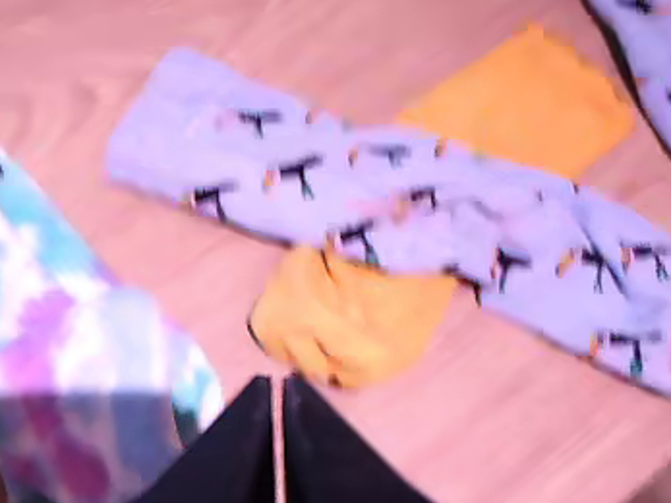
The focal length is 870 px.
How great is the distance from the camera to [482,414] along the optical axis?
364 millimetres

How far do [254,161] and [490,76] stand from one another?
129 mm

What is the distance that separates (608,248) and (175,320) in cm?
19.2

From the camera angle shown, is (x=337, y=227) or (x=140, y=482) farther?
(x=337, y=227)

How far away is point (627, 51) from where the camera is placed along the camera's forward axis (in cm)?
44.5

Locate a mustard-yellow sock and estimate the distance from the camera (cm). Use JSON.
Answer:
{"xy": [362, 314], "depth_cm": 35.4}

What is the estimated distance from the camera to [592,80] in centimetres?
43.1

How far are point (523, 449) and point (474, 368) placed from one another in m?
0.036

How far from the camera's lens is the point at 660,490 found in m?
1.171

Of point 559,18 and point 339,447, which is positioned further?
point 559,18

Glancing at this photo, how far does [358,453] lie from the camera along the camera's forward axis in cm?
10.5

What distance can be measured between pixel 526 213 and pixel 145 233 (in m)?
0.165

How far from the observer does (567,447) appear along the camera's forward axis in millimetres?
364

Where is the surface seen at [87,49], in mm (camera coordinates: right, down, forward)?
(-119, -97, 408)

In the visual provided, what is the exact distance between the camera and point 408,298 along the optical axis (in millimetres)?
368

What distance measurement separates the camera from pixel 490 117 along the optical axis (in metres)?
0.419

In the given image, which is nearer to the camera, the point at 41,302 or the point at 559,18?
the point at 41,302

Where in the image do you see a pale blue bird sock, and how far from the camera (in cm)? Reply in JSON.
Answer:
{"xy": [449, 219], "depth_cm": 37.4}

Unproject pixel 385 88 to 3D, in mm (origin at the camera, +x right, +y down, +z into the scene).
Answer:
(25, -80, 429)
